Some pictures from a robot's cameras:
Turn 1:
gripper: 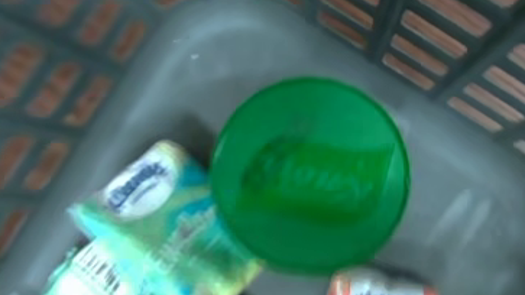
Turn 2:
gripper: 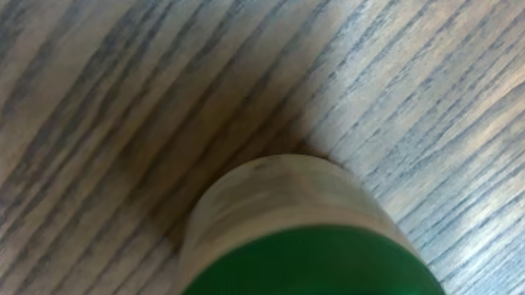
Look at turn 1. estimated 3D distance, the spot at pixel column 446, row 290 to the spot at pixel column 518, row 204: 56 millimetres
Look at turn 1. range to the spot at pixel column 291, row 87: 156 millimetres
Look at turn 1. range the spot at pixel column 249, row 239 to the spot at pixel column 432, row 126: 120 millimetres
